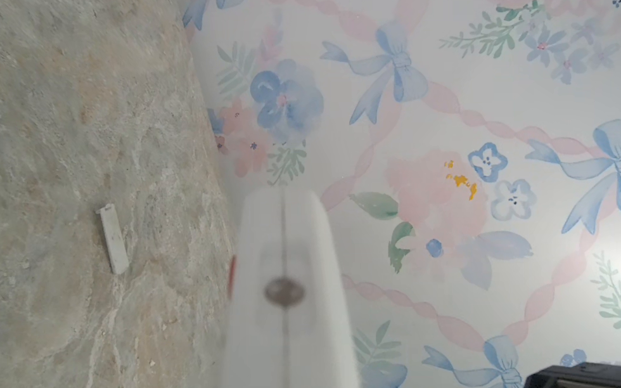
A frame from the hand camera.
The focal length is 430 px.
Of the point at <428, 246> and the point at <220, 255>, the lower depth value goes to the point at <220, 255>.
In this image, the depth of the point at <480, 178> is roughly 0.770 m.
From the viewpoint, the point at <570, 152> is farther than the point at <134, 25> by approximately 0.188 m.
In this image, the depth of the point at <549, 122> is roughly 0.751 m.
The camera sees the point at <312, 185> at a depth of 0.814 m.
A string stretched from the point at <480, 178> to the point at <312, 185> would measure 0.297 m.
